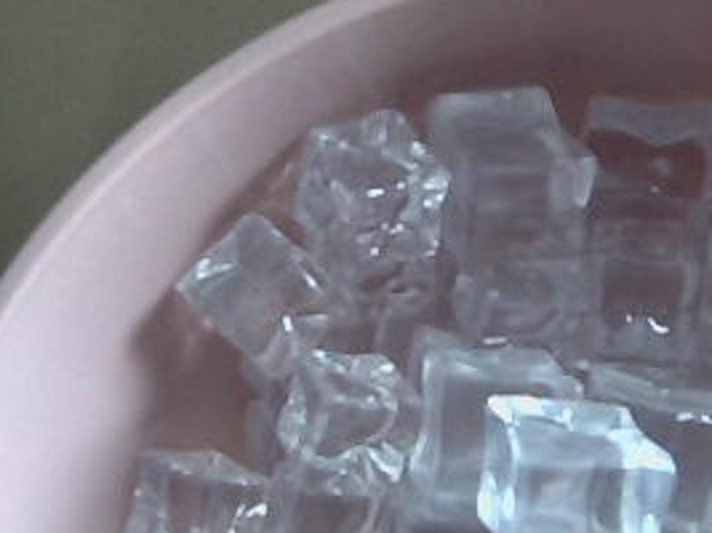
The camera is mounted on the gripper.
Measured from the camera, the closer of the point at 20,102 and the point at 529,331 is the point at 529,331.
Measured from the camera, the closer of the point at 636,27 and the point at 270,342 is the point at 636,27.
The point at 198,278 is at a depth of 0.204 m.
The point at 702,46 has a depth from the camera of 0.183 m.
Between the point at 636,27 and the point at 529,331, the distance is 0.053 m.
The point at 452,86 sits 0.196 m from the camera.
Measured point to point, the point at 702,46 and the point at 198,278 are 0.088 m apart.
From the point at 452,86 to the point at 20,102 it is 0.109 m.
